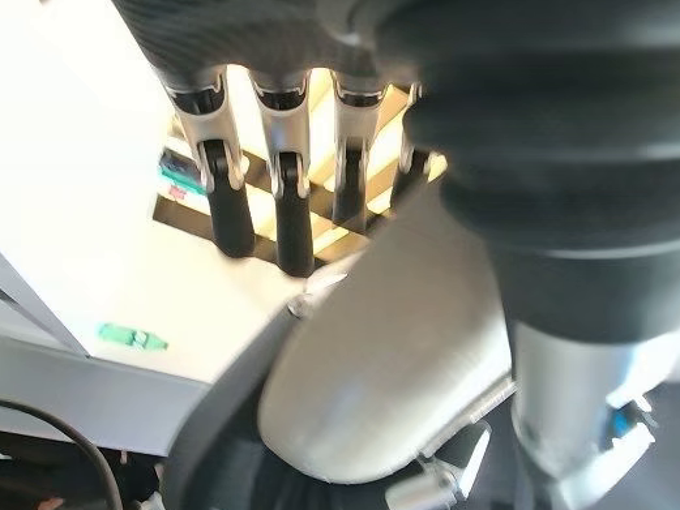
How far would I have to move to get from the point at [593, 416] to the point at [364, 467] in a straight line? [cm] around 7.5 cm
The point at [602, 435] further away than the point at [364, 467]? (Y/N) N
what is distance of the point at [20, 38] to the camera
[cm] around 23.3 cm
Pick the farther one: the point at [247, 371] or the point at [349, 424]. the point at [247, 371]
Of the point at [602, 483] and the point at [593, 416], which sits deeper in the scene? the point at [602, 483]
